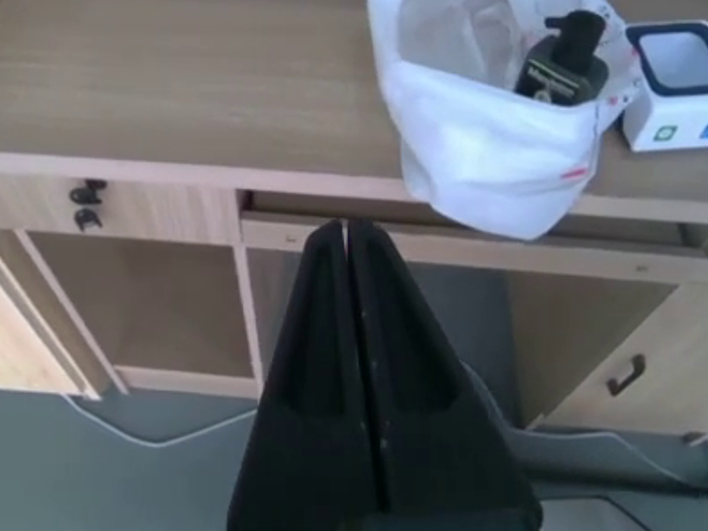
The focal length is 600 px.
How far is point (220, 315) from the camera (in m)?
1.140
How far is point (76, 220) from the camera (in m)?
0.625
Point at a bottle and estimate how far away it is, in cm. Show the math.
Position in the image: (564, 74)
Opposite edges: (536, 46), (607, 72)
Size in pixels = √((607 − 536)² + (72 − 46)²) = 76 px
Actual size ≈ 6.1 cm
Distance from the camera = focal length × actual size / size in pixels = 600 × 6.1 / 76 = 48.2 cm
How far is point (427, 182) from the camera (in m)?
0.518
